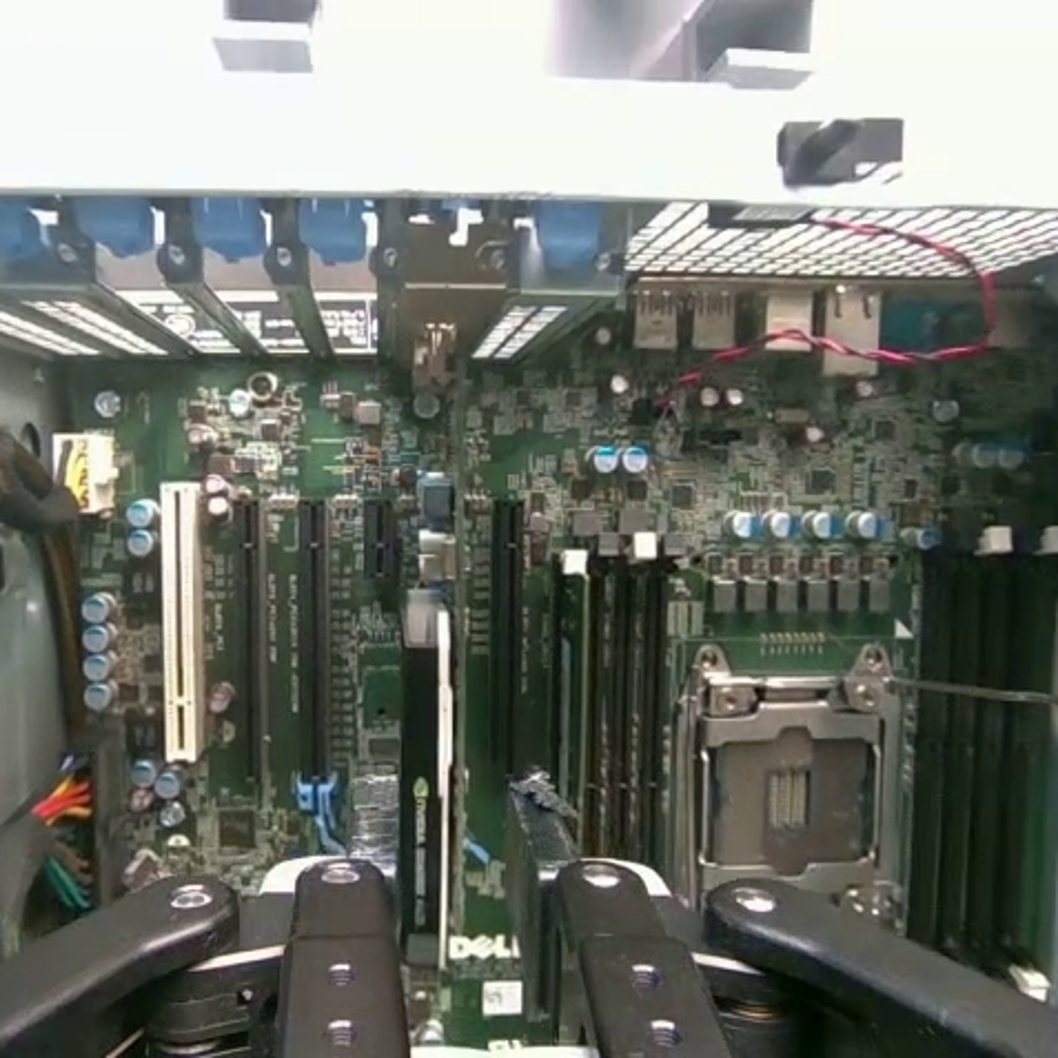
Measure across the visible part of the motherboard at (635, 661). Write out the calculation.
Real span: about 26.5 cm
Endpoints: (115, 729), (920, 625)
Apparent span = sqrt((920 - 115)^2 + (729 - 625)^2) = 812 px
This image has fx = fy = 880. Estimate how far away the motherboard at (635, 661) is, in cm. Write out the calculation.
Depth = focal length * real span / apparent span = 880 * 26.5 / 812 = 28.7 cm
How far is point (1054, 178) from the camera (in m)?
0.130
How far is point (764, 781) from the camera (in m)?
0.287
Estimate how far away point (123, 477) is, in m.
0.274
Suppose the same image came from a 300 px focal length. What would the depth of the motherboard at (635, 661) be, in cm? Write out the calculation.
Depth = focal length * real span / apparent span = 300 * 26.5 / 812 = 9.8 cm
